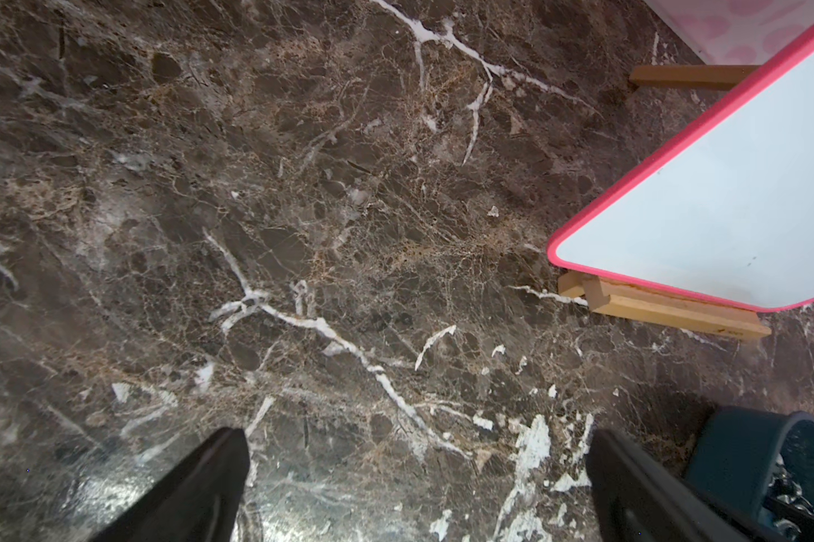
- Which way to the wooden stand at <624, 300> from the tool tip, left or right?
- Right
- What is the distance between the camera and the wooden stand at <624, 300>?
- ~0.263m
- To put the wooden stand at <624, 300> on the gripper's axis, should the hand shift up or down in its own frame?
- Down
